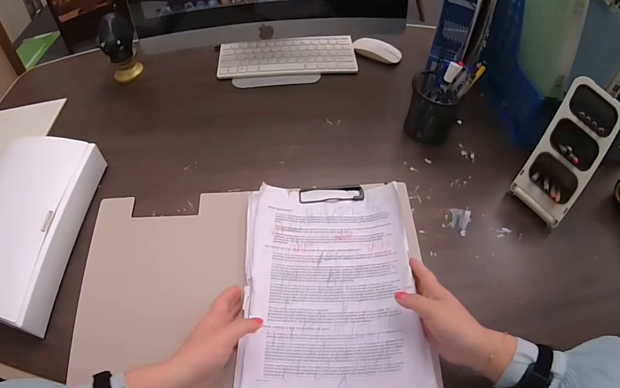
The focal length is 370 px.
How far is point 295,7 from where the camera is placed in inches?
40.98

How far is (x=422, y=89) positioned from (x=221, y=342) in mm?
477

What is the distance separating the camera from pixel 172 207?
528 millimetres

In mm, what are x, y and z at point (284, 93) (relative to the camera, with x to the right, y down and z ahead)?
(-46, -190, 683)

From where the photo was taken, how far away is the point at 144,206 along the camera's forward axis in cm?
52.5

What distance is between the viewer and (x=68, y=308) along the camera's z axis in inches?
16.50

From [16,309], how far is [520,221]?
753 mm

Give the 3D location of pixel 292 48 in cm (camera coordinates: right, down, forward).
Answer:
(-3.1, -30.1, 72.7)

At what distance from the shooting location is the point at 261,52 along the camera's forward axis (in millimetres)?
724

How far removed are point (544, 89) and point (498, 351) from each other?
1.438ft

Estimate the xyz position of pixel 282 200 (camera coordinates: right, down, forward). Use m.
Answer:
(-0.039, 0.009, 0.522)

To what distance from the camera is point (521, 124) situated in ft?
1.98

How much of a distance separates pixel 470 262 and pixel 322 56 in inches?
19.08

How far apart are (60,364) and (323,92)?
64.0 cm

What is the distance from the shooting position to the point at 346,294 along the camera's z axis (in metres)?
0.45

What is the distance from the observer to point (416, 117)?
1.958 feet

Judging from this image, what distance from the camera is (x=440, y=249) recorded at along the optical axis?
50.0 cm
